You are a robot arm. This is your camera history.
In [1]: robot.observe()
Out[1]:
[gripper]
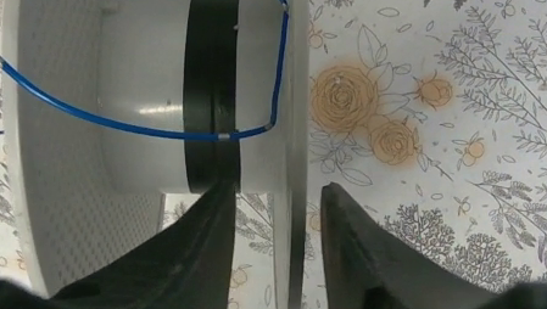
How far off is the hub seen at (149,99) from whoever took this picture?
About 6.7 in.
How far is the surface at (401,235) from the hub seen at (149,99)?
About 8.5 in.
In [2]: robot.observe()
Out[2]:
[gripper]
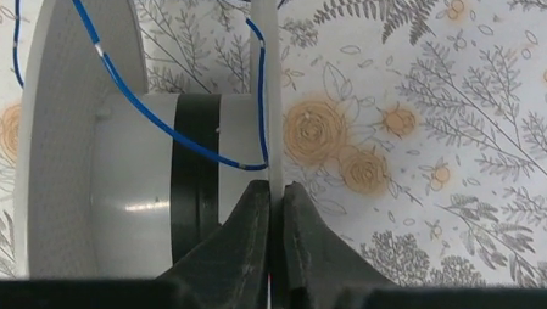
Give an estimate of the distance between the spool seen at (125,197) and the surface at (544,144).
About 11.2 in.
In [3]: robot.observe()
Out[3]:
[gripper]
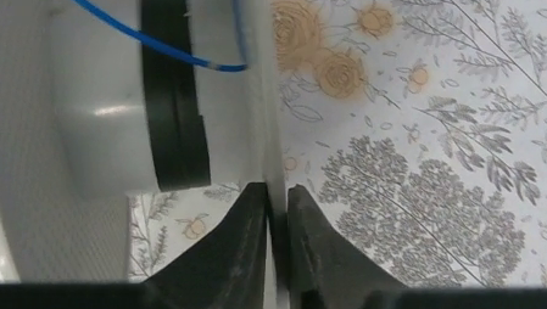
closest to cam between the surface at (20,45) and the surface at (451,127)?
The surface at (20,45).
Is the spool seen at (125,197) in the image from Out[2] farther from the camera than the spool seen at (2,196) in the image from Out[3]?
Yes.
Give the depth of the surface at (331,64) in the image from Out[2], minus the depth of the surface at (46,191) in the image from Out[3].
7.0 in.
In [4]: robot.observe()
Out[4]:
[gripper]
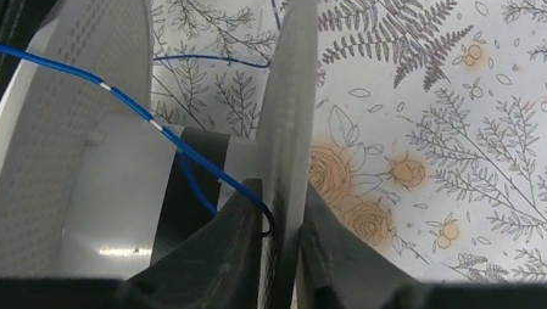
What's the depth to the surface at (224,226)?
About 4.2 in.
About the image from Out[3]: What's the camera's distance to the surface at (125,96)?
About 6.6 in.
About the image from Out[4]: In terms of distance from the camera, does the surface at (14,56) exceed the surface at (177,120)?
No.
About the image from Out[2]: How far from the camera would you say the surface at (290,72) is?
About 13.0 in.
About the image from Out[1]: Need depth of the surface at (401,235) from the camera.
About 13.1 in.
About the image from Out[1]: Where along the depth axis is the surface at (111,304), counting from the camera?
About 2.7 in.
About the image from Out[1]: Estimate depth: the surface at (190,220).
About 4.4 in.
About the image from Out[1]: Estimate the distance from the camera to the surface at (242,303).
About 13.3 in.
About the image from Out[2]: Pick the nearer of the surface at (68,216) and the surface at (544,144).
The surface at (68,216).
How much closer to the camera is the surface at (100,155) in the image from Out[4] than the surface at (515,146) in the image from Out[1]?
6.1 in.
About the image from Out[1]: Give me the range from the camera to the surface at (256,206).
About 12.9 in.
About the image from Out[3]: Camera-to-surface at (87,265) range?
About 7.0 in.
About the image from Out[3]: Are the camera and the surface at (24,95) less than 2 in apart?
No.
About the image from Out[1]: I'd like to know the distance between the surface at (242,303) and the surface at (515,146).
About 7.8 in.
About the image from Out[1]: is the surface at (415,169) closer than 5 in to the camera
No.
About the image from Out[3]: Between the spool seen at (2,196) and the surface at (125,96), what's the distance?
About 2.0 in.
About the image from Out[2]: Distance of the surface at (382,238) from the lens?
About 13.5 in.
